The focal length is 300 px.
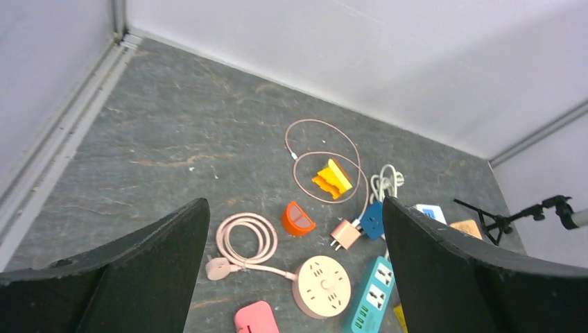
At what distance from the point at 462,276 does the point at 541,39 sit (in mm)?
871

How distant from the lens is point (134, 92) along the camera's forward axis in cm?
59.5

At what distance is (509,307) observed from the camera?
6.1cm

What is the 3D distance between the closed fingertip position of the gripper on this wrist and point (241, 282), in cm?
38.7

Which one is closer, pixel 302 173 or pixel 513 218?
pixel 302 173

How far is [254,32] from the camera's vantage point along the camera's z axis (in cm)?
70.4

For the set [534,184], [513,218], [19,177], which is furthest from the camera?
[534,184]

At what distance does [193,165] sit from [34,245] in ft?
0.828

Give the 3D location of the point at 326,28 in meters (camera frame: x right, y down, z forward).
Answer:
(0.063, -0.322, 0.690)

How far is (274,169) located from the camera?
0.633m

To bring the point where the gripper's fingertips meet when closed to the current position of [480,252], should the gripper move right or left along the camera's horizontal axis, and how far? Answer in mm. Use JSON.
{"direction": "right", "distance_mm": 51}

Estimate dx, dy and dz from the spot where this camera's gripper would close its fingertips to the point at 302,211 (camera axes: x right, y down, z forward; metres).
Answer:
(0.009, 0.065, 0.417)

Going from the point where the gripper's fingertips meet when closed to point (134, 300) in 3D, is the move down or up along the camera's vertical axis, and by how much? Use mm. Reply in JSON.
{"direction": "down", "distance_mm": 18}

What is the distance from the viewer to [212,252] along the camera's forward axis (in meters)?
0.491

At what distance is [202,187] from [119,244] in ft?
1.553

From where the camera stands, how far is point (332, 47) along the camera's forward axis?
73.0 cm

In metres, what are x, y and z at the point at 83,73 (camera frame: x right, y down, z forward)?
(-0.416, -0.181, 0.573)

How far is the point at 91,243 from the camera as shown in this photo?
1.413ft

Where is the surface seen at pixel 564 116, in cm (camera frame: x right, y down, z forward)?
(77.0, -14.8, 85.8)

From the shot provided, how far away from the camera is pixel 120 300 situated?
74 millimetres

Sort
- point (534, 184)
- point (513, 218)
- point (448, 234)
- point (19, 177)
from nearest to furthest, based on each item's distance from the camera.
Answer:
point (448, 234) → point (19, 177) → point (513, 218) → point (534, 184)

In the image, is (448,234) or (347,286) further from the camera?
(347,286)

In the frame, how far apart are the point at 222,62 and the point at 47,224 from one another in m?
0.499

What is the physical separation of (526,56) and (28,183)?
1.042 m

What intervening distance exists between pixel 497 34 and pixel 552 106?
0.337 meters

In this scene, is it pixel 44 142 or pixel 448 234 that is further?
pixel 44 142

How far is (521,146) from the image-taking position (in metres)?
0.960
